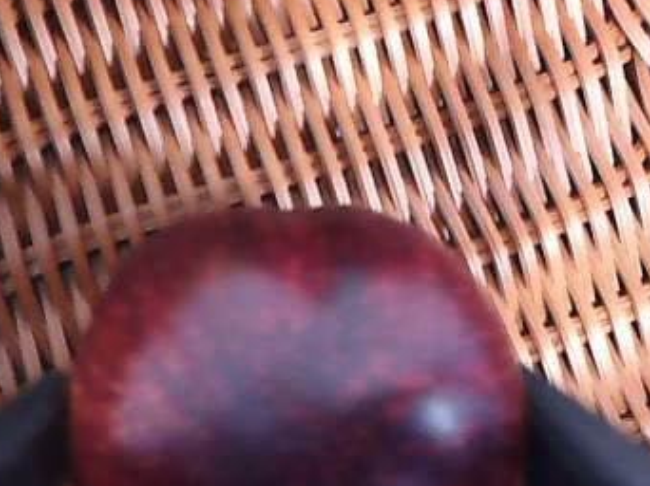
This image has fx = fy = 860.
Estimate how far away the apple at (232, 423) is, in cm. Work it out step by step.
Real size ~ 5.3 cm
Edge pixels: (73, 423), (523, 423)
Apparent size = 523 - 73 = 450 px
Distance = focal length * real size / apparent size = 860 * 5.3 / 450 = 10.1 cm
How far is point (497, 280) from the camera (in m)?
0.165
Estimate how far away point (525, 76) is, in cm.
16.6
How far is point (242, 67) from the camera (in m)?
0.163
